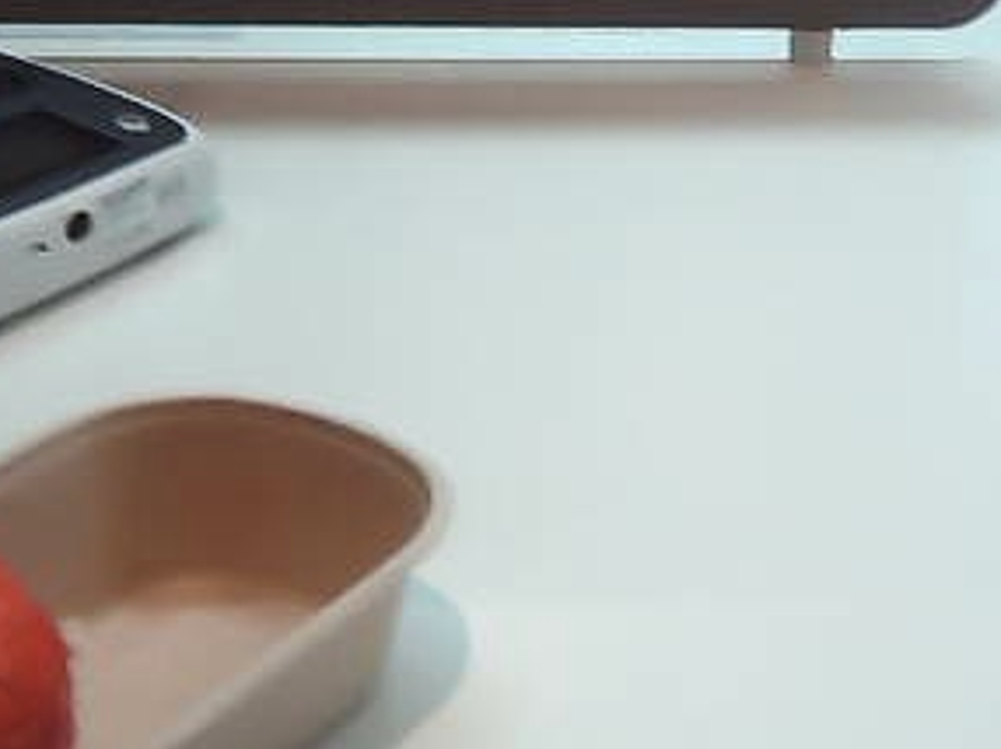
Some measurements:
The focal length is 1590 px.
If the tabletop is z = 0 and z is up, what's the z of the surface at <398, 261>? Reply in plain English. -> It's 0.0 in up.
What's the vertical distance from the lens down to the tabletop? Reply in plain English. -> It's 9.9 in up.
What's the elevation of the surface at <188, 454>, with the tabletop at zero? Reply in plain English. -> It's 1.4 in up.
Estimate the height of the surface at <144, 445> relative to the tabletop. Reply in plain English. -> It's 1.5 in up.
